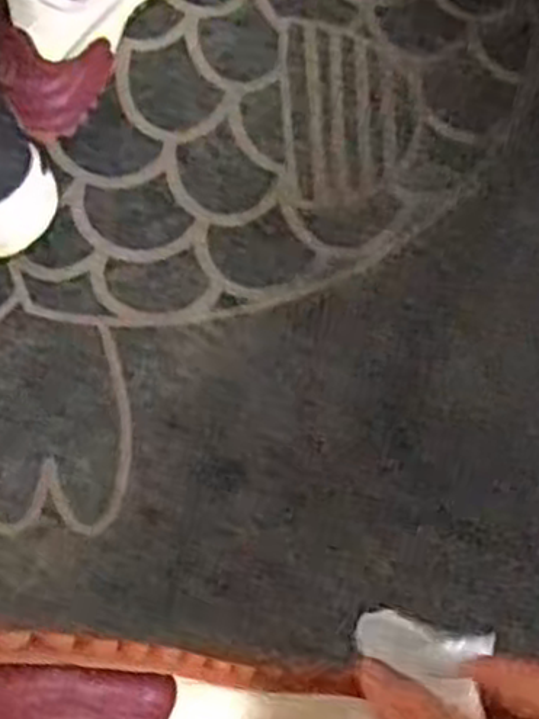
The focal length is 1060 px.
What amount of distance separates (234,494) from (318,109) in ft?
0.930

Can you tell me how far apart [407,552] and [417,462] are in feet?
0.185

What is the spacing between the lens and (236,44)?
30.29 inches

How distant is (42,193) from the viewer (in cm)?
66.4

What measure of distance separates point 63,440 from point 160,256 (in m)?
0.141

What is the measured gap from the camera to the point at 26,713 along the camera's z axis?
0.266 m

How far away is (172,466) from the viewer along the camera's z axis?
622 millimetres

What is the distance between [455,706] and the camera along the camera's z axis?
0.323 m

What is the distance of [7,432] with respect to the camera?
626 millimetres

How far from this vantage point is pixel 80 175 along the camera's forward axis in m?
0.706

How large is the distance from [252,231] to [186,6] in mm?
179

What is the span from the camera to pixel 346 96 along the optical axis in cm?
75.9

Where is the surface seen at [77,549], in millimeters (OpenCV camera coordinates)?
(-110, 109, 596)

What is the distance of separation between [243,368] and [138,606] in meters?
0.164

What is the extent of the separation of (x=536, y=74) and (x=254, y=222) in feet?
0.758

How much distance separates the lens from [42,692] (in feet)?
0.884

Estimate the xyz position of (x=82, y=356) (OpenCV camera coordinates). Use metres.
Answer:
(-0.116, -0.002, 0.652)

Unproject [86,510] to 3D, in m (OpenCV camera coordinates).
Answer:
(-0.107, 0.088, 0.607)
